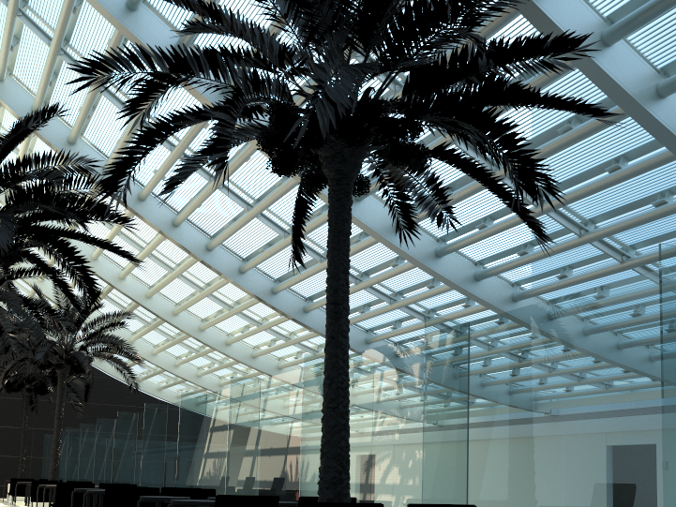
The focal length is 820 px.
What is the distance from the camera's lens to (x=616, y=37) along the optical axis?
9599mm

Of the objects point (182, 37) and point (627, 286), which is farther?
point (182, 37)

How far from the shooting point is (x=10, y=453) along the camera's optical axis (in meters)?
33.9

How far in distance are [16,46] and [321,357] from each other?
37.6 feet

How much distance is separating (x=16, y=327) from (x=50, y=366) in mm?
1570

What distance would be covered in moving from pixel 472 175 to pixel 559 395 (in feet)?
10.4

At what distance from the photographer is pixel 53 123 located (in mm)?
19115

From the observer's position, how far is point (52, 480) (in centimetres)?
2384

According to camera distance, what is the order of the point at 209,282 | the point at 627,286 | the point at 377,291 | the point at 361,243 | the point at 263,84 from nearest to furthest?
the point at 627,286 < the point at 263,84 < the point at 361,243 < the point at 377,291 < the point at 209,282

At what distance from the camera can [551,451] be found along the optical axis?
21.8 ft

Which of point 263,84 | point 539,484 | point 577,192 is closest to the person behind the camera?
point 539,484

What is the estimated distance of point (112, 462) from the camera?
2242 cm

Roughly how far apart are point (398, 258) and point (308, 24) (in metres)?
9.73

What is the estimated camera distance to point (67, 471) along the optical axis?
27.1 m

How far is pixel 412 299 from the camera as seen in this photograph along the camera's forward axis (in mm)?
17790

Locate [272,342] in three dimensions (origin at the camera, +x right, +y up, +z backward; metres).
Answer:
(-2.03, -2.75, -25.16)

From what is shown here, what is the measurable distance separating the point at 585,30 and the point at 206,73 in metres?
4.40

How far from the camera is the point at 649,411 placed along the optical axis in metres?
5.80

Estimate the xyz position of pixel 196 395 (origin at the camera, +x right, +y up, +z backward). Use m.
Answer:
(-2.68, -2.67, -15.31)

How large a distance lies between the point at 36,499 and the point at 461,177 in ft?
48.9

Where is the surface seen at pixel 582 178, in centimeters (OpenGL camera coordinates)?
(368, 110, -1253)

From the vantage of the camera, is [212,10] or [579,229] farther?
[579,229]

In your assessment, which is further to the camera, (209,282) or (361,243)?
(209,282)
